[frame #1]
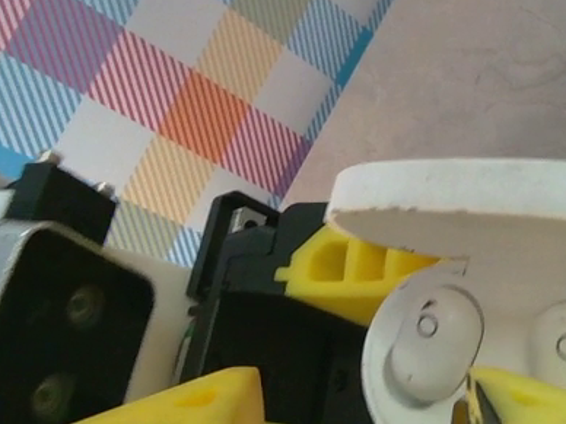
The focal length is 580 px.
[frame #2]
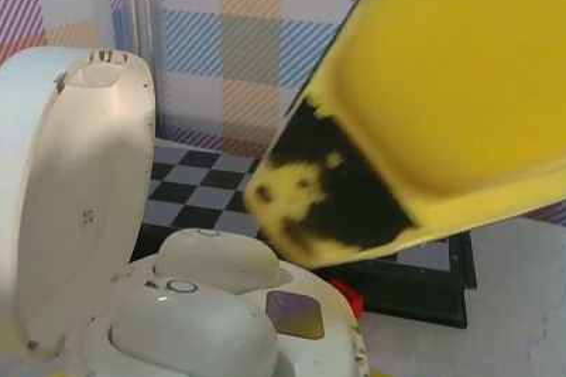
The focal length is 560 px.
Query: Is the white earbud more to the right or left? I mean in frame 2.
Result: left
